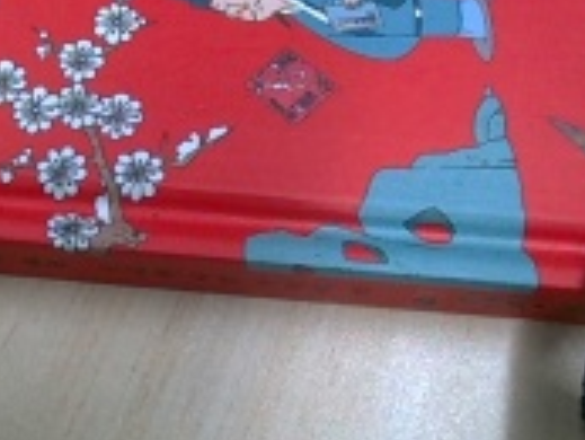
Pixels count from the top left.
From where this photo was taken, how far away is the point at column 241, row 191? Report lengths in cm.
9.9

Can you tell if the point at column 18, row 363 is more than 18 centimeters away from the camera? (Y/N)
N

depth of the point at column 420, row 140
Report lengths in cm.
9.8

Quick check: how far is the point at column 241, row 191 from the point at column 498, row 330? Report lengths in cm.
4.0

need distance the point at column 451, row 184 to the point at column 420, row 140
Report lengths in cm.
0.7

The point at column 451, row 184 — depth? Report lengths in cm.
9.6

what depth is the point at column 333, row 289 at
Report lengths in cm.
10.1

